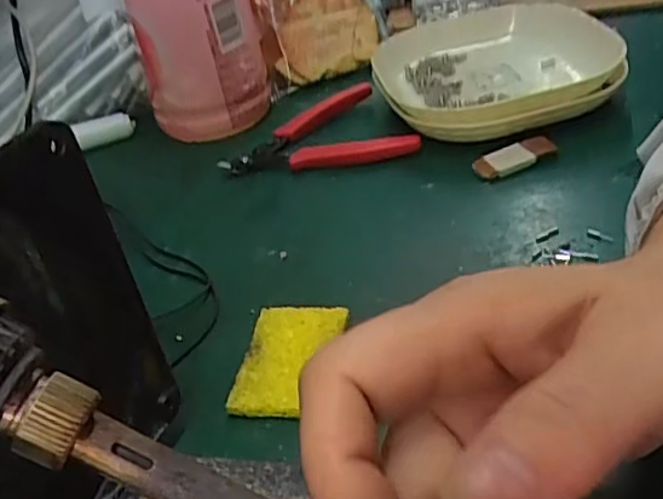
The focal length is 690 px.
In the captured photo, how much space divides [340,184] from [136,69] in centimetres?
19.1

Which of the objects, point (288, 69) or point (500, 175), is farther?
point (288, 69)

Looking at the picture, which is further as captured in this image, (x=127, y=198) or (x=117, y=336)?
(x=127, y=198)

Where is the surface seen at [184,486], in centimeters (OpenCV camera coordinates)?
(-2.3, 3.6, 10.7)

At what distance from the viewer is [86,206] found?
0.686ft

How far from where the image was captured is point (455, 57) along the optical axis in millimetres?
486

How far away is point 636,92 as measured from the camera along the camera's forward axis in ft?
1.385

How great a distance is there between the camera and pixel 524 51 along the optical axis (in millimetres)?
465

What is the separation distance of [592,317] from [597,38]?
1.213 feet

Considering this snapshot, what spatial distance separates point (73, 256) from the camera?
0.216 meters

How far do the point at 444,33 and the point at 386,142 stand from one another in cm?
18.3

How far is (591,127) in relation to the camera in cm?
40.5

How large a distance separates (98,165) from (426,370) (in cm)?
38.0

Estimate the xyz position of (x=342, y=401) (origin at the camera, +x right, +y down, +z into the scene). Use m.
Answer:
(0.002, 0.032, 0.145)

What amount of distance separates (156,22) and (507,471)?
13.85 inches

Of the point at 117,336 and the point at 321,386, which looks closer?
the point at 321,386

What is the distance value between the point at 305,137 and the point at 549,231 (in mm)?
180

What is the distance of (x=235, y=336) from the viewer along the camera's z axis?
0.305m

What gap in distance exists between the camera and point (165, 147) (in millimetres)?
466

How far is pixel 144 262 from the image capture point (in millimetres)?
357

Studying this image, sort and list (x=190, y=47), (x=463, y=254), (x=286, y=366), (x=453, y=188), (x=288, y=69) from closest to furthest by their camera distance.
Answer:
(x=286, y=366)
(x=463, y=254)
(x=453, y=188)
(x=190, y=47)
(x=288, y=69)

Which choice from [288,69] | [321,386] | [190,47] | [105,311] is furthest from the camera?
[288,69]

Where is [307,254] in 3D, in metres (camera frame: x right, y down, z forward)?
(-0.012, 0.003, 0.348)
